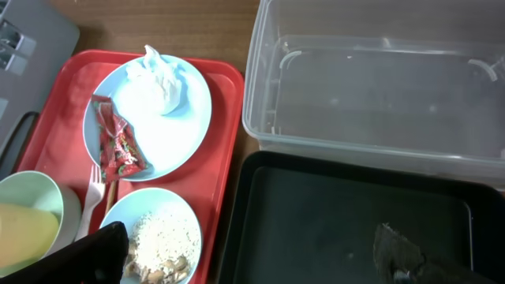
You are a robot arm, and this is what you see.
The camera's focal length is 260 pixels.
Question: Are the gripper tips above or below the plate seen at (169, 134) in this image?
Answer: below

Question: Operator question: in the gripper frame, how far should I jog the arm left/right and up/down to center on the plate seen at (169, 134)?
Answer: 112mm to the left, then 66mm down

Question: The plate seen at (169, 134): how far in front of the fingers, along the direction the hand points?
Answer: 251mm

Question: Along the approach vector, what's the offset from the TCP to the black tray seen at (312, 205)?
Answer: 174mm

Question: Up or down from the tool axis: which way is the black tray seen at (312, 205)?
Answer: down

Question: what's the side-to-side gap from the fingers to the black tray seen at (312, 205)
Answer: 74mm to the right

